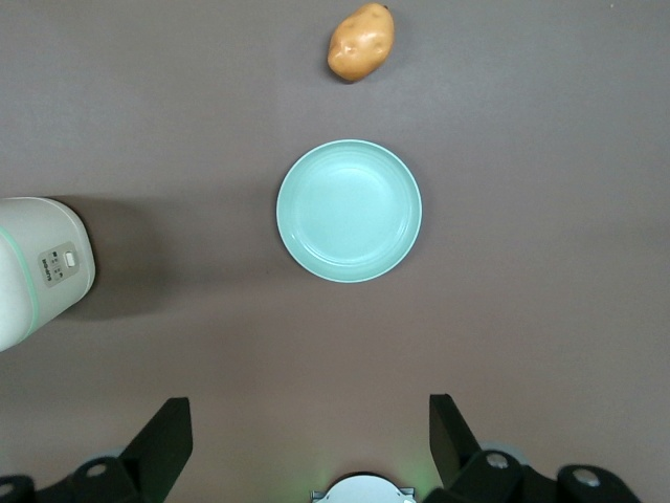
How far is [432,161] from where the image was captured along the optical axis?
1.839 feet

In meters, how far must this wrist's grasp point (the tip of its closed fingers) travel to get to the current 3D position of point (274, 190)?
0.445

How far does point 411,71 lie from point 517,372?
490 millimetres

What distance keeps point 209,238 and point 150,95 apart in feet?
0.676

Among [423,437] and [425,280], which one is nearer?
[425,280]

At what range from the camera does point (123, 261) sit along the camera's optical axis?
596 millimetres

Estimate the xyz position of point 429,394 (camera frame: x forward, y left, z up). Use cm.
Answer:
(66.0, -14.8, -23.4)

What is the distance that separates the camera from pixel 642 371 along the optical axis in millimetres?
654

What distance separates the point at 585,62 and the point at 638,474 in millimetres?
699

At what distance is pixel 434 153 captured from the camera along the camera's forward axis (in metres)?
0.557

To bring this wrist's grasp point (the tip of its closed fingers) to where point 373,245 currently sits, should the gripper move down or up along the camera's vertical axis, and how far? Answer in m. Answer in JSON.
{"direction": "up", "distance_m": 0.063}

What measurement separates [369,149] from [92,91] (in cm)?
37.6

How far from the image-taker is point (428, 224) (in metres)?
0.584

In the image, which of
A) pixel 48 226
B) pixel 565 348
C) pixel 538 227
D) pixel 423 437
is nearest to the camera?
pixel 48 226

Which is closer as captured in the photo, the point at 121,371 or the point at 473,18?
the point at 473,18

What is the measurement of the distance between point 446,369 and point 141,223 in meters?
0.517

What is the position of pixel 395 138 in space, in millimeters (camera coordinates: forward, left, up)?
(552, -76, 155)

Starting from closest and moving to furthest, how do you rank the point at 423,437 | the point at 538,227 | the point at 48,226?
the point at 48,226
the point at 538,227
the point at 423,437

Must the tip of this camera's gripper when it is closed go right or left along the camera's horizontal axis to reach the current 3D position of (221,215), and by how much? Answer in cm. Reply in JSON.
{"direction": "left", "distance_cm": 16.0}

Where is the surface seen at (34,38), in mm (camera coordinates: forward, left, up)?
(514, 393, 275)

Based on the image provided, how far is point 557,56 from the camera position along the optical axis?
1.723ft

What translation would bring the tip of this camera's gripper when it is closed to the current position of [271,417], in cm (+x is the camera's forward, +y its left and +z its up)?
(51.5, 10.4, -22.2)

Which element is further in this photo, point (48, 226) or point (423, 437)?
point (423, 437)

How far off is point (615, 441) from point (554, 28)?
670mm

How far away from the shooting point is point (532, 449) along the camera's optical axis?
0.692 meters

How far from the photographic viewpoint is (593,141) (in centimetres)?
55.5

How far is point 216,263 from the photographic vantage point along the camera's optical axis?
0.598m
